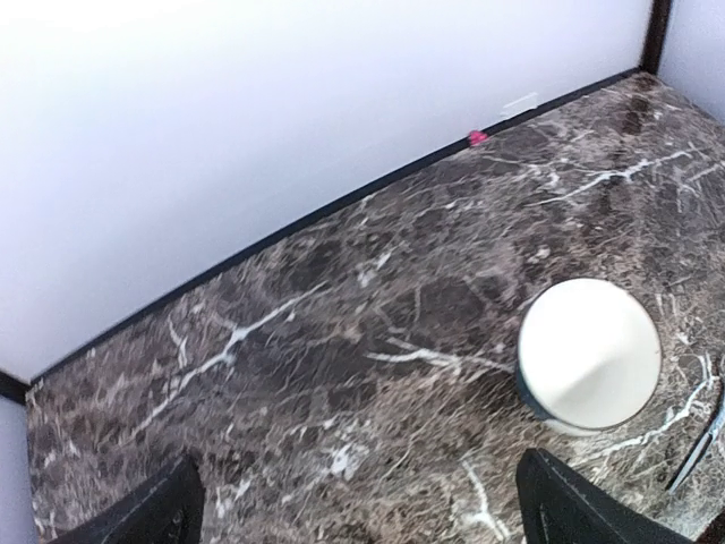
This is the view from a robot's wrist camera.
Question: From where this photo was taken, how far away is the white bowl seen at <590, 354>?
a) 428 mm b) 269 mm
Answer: b

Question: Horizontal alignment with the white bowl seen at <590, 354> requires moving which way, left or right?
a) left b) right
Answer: b

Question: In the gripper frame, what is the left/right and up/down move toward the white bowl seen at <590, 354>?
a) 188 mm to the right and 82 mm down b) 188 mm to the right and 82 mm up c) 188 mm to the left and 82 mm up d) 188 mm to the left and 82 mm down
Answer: a

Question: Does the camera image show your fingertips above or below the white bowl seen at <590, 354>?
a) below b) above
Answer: a

